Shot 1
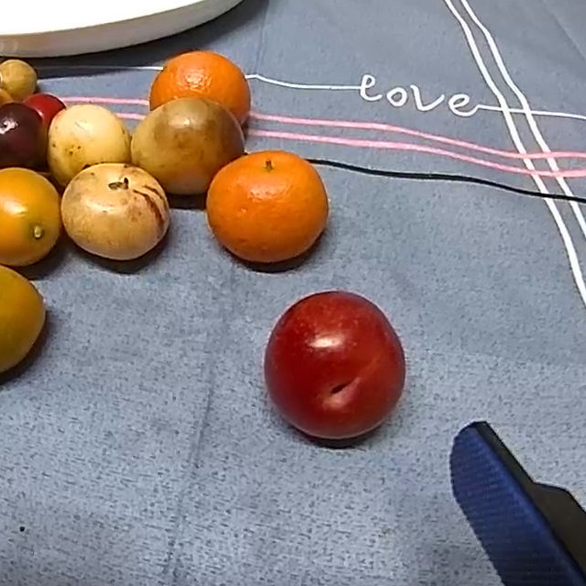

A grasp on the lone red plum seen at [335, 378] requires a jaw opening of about 4 centimeters.
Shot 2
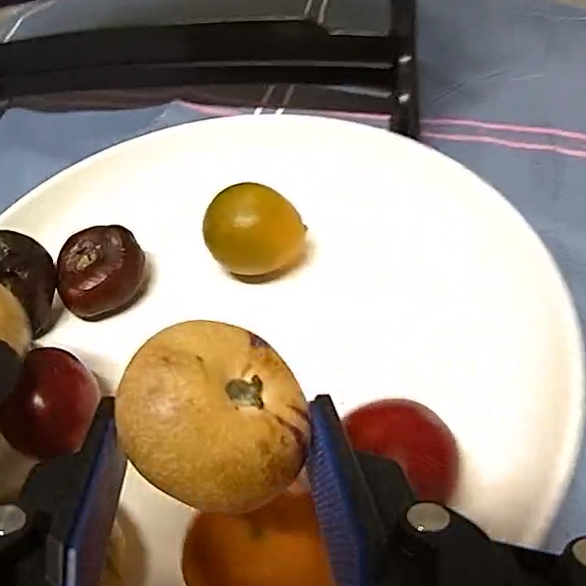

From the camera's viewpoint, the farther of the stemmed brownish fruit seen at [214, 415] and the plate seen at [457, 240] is the plate.
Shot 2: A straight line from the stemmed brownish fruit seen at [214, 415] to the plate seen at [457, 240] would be 15 centimeters long.
